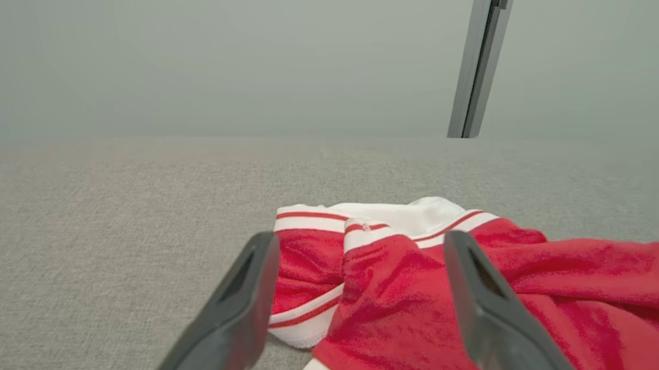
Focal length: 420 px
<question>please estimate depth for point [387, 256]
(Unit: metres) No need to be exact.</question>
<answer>0.19 m.</answer>
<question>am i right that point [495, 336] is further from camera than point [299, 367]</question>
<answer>No.</answer>
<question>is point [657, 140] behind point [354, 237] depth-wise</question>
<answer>Yes.</answer>
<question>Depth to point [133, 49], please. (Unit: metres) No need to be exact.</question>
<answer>0.67 m.</answer>
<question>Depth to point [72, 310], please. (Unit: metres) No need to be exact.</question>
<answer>0.23 m.</answer>
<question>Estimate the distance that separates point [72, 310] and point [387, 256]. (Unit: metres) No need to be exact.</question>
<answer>0.17 m.</answer>
